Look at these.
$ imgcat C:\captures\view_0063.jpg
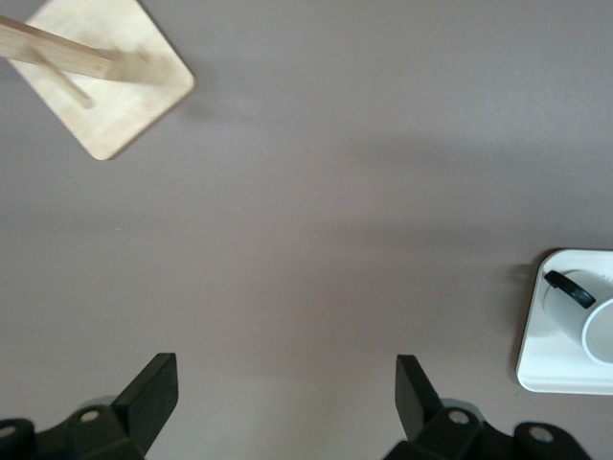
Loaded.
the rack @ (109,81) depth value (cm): 43
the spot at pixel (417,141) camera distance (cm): 45
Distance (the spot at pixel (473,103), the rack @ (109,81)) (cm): 43
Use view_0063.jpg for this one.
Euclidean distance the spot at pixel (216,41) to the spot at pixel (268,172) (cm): 16
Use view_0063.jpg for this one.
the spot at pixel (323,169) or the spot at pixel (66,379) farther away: spot at pixel (66,379)
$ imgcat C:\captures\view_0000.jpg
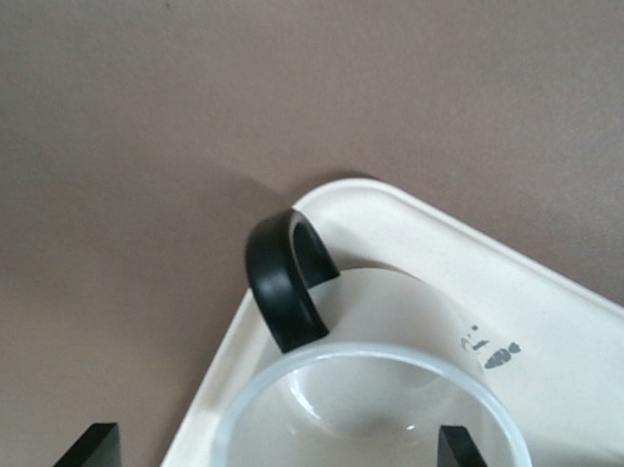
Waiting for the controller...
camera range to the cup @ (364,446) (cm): 23
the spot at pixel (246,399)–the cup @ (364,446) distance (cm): 11
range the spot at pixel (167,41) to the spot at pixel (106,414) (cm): 18
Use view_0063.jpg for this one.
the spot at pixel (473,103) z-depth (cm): 44
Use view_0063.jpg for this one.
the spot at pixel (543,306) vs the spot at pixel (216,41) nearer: spot at pixel (216,41)
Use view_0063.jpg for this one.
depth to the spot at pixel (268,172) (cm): 46
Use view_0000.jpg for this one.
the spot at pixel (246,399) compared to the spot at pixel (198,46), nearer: spot at pixel (246,399)
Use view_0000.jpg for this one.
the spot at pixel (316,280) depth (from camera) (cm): 20
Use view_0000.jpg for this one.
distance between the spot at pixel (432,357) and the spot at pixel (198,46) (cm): 15
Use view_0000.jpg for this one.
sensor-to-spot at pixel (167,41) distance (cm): 21
